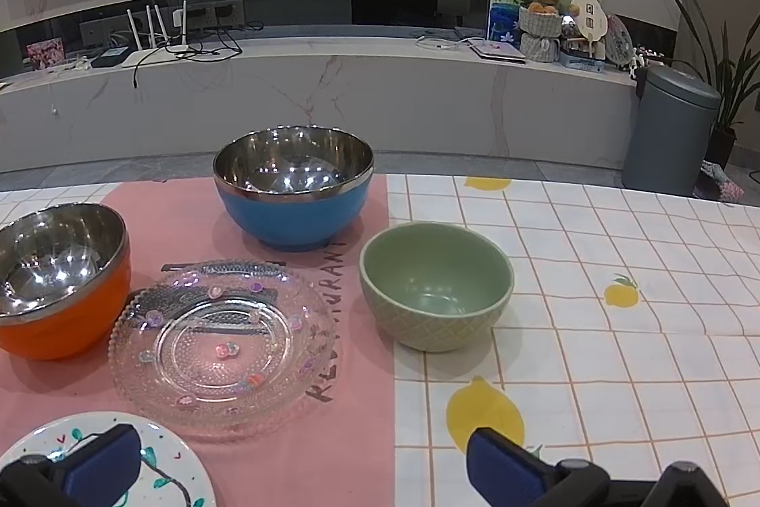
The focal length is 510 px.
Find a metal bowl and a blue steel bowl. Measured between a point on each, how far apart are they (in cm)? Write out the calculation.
Metal bowl: pixel (44, 286), depth ~ 34.5 cm
Blue steel bowl: pixel (288, 207), depth ~ 35.7 cm
Offset in the image plane ~ 19.2 cm
Depth offset = 35.7 - 34.5 = 1.2 cm
Distance = sqrt(offset in the image plane**2 + depth offset**2) = sqrt(19.2**2 + 1.2**2) = 19.2 cm
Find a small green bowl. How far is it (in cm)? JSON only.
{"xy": [435, 283], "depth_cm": 35.0}
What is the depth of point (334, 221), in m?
0.380
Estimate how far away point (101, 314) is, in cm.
30.8
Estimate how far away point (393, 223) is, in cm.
44.1
